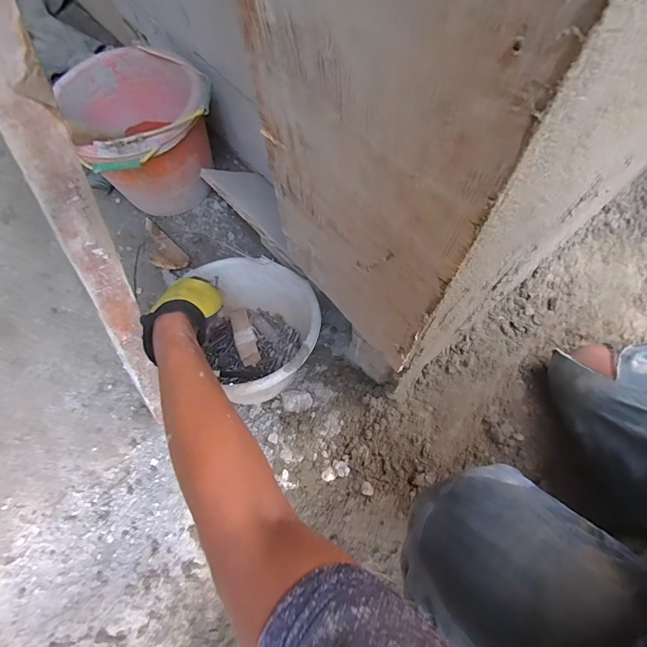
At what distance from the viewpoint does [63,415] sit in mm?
669

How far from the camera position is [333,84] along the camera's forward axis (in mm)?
228

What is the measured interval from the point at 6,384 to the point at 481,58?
88.8 centimetres

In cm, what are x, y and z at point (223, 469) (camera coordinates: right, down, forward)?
(-7.6, 11.1, 28.2)

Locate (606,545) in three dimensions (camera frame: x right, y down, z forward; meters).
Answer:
(0.222, 0.174, 0.290)

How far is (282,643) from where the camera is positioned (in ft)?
0.628

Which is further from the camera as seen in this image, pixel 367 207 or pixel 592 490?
pixel 592 490

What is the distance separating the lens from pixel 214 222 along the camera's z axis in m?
0.842

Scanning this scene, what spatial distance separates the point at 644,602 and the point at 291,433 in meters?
0.449

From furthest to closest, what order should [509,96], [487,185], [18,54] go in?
[18,54]
[487,185]
[509,96]

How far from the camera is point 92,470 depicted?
62.7cm

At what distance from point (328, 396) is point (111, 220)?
64.3 cm

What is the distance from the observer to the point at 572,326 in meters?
0.714

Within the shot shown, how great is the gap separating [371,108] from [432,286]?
0.420 feet

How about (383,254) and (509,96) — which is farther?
(383,254)

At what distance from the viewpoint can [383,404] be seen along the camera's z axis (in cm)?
61.2

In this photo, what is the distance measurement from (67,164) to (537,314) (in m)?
0.747

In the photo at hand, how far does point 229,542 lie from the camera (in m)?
0.246

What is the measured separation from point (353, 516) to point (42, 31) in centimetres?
155.9

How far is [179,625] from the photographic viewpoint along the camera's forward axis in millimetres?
517

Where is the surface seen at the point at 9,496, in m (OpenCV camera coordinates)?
(-0.519, 0.287, 0.613)

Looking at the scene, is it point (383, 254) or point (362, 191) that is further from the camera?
point (383, 254)

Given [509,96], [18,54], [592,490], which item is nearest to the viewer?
[509,96]
